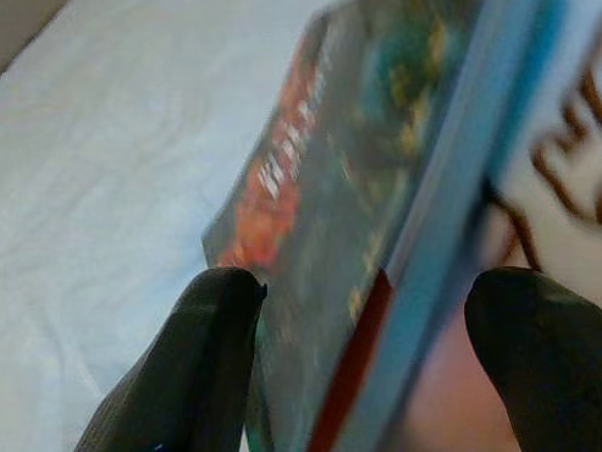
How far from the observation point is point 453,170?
0.10 meters

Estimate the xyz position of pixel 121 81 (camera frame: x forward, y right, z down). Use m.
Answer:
(0.590, -0.206, -0.166)

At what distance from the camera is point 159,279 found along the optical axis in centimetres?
29.5

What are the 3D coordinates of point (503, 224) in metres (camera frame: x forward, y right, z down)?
(0.092, 0.039, 0.000)

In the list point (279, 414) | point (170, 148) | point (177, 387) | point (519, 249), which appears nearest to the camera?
point (177, 387)

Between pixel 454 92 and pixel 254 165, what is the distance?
0.17 metres

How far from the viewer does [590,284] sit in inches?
2.96

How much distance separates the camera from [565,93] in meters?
0.09

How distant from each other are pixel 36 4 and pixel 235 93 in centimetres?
81.3

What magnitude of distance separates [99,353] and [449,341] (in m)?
0.23

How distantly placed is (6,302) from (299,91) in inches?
11.09

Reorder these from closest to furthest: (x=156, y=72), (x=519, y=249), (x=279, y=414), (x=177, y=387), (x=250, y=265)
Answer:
(x=177, y=387) → (x=519, y=249) → (x=279, y=414) → (x=250, y=265) → (x=156, y=72)

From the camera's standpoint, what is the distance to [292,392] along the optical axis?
0.401 ft

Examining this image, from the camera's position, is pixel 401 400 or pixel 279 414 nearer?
pixel 401 400

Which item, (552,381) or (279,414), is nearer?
(552,381)

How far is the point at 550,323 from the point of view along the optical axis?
0.251 ft

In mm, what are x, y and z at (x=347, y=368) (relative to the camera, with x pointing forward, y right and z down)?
(104, 10, 30)

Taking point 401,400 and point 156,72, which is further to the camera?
point 156,72

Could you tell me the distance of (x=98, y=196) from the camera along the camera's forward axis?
41.0 centimetres

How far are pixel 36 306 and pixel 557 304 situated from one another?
34.5cm

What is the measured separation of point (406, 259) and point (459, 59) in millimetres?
41

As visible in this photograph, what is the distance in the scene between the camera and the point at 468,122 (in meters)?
0.10

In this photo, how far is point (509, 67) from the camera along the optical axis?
9.4 cm
